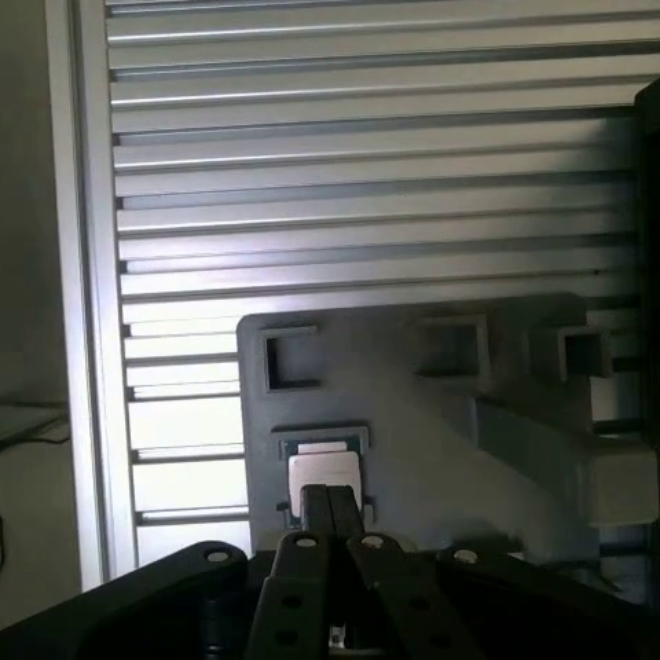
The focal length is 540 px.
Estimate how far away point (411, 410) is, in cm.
32.9
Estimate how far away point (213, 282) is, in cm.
33.4
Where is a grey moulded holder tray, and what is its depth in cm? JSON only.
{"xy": [447, 409], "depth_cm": 32.9}
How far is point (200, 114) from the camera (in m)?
0.332
